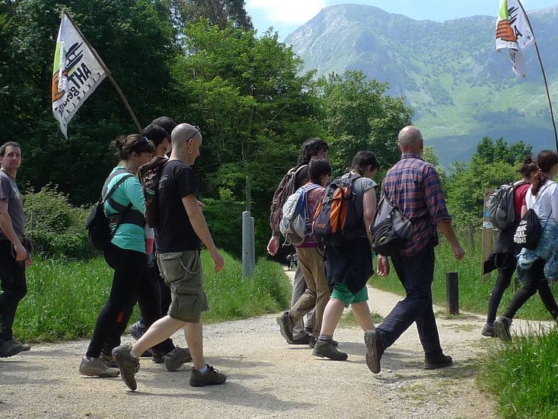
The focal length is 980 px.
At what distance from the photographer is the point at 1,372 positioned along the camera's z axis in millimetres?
8126

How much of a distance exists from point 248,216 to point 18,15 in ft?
89.3

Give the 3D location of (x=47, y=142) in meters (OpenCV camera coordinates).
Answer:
(-9.06, -2.64, 38.76)

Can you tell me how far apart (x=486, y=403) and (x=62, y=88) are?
10.3 meters

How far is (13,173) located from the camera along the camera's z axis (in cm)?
912

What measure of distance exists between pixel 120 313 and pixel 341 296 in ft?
6.26

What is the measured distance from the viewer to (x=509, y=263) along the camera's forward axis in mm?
9879

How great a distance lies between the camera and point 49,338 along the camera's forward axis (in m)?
10.3

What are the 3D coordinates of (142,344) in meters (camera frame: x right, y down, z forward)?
(-1.01, 1.00, 7.34)

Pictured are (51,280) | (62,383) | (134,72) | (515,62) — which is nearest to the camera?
(62,383)

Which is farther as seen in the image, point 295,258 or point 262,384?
point 295,258

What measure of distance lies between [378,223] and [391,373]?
1252 mm

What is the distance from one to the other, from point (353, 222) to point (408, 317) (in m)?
0.99

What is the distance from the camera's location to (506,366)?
23.2ft

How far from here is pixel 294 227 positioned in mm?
9262

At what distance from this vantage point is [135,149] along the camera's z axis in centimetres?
799

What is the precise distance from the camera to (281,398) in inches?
287

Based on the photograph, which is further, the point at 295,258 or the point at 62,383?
the point at 295,258

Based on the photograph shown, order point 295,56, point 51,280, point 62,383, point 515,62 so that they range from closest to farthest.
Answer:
1. point 62,383
2. point 51,280
3. point 515,62
4. point 295,56

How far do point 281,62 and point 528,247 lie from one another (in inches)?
2027

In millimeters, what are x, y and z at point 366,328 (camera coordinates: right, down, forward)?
(741, 1003, 8318)

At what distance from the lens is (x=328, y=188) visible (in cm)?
868

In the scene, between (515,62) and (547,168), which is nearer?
(547,168)
